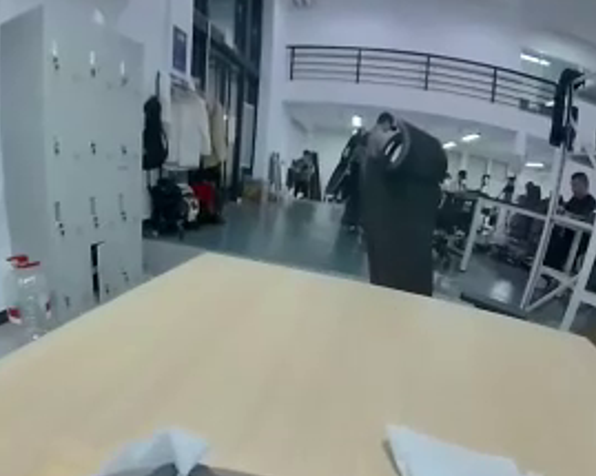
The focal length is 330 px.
1. How far is the spot at <298, 87> beyond the spot at <49, 280> as seen from the camera (m)? Return JSON.
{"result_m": 3.60}
2. Estimate depth: the spot at <333, 49>. Use m. Return JSON.
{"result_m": 4.85}
3. Report the depth value at the spot at <459, 377>. Use m. Return JSON.
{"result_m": 0.46}
4. is the camera less than 3 meters away from the spot at <105, 209>
Return JSON.
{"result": true}
5. Estimate the distance between the camera and the spot at <151, 180>. Use m. Return JSON.
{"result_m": 2.88}
6. Determine whether the spot at <21, 56> is located at a distance greater than 2.8 meters from the camera. Return JSON.
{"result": false}
7. Taking depth into account, what's the distance between the spot at <151, 180> and the spot at <333, 49> (m)? Return JSON.
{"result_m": 3.48}
